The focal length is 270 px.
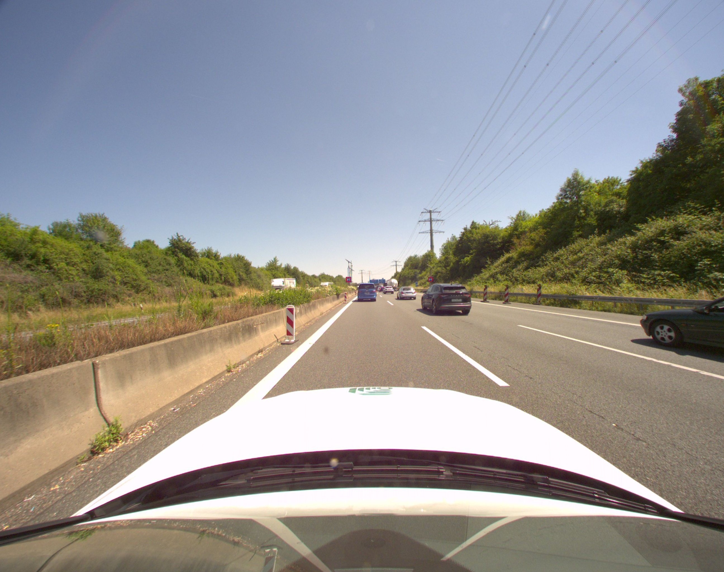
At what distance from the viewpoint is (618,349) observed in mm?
6008

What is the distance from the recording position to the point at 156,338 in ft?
12.2

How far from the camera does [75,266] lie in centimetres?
2504

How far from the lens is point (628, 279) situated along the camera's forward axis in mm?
16667

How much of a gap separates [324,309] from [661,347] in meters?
13.9

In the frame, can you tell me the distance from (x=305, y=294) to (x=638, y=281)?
63.6ft

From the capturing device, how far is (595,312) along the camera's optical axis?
13.6 metres

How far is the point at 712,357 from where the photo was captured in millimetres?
5293

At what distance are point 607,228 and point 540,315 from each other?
21027 mm

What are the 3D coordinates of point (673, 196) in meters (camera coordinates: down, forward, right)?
(-6.43, 19.97, 22.58)

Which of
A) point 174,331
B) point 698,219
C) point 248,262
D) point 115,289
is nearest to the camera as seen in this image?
point 174,331

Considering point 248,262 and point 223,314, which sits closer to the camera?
point 223,314

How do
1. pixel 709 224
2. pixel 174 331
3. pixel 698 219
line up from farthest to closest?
pixel 698 219, pixel 709 224, pixel 174 331

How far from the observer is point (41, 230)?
2474 cm

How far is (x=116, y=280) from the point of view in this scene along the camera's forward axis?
27.7 m

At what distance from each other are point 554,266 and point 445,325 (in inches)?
844

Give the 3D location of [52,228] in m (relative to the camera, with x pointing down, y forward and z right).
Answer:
(-6.14, 30.13, -34.96)

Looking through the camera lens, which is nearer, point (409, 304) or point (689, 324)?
point (689, 324)

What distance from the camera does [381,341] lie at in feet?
23.9

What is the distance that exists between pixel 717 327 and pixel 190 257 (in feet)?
170

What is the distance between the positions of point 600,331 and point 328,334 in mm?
8320

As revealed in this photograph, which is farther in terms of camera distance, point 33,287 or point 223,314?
point 33,287

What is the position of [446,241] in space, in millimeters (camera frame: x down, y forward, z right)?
(-12419, 78962, 23261)
